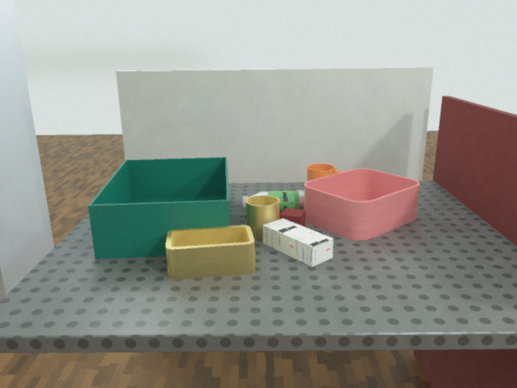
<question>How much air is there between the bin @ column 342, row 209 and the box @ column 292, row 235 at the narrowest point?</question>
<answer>around 4 inches</answer>
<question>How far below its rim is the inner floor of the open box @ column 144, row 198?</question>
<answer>around 4 inches</answer>
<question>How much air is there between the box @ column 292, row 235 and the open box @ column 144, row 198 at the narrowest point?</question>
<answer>around 3 inches</answer>
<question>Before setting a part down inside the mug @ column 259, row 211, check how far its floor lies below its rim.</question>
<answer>around 3 inches</answer>
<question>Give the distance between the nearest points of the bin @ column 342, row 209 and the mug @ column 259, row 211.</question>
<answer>around 3 inches</answer>
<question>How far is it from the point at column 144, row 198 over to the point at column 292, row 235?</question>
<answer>around 20 inches</answer>
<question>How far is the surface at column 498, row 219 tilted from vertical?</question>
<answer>around 0°</answer>
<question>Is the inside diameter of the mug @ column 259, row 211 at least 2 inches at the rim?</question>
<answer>yep</answer>
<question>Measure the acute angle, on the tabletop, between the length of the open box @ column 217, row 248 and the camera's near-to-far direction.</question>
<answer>around 82°</answer>
